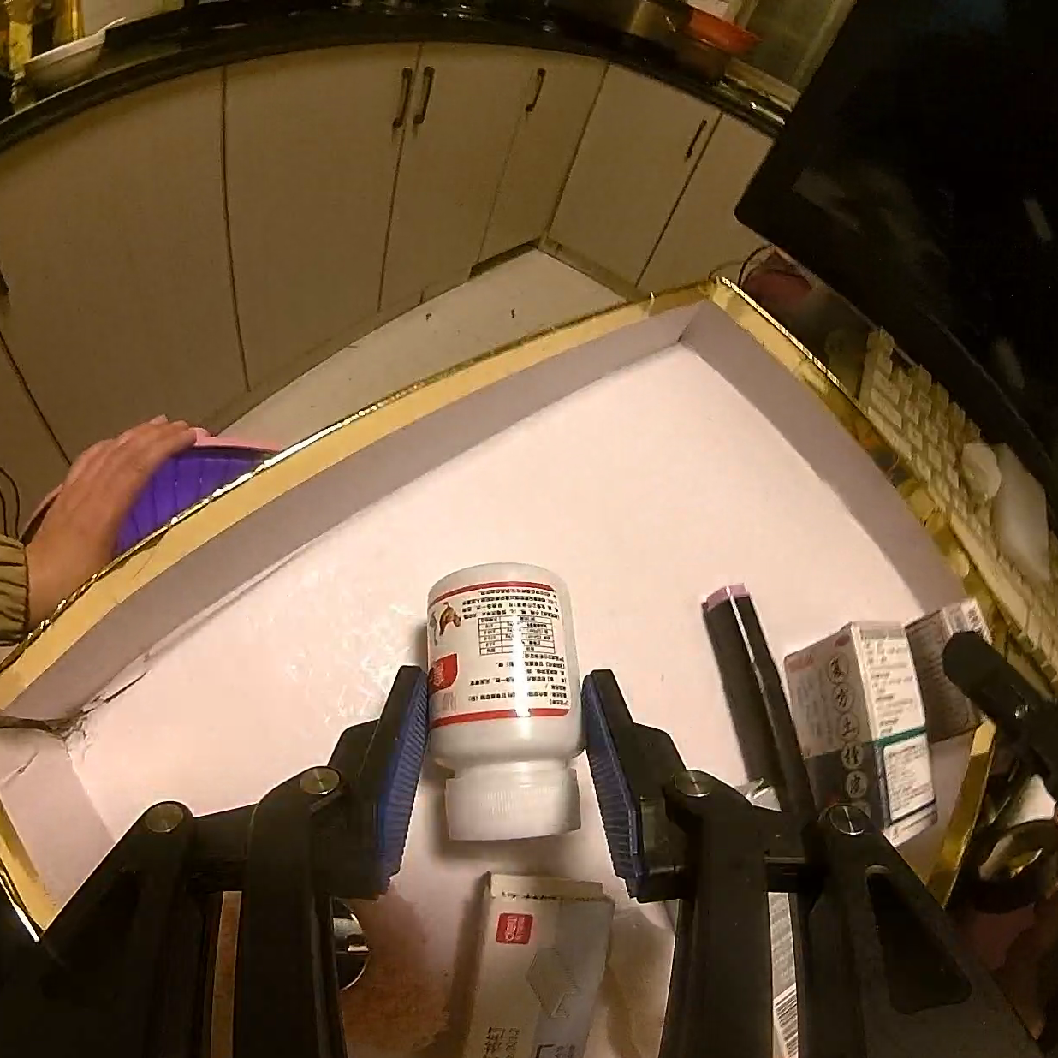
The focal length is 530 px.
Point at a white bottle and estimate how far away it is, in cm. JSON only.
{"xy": [502, 668], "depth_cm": 10.9}
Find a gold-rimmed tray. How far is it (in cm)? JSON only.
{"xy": [356, 428], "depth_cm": 11.9}
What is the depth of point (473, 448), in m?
0.170
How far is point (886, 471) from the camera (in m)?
0.194
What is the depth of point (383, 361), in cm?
113.5
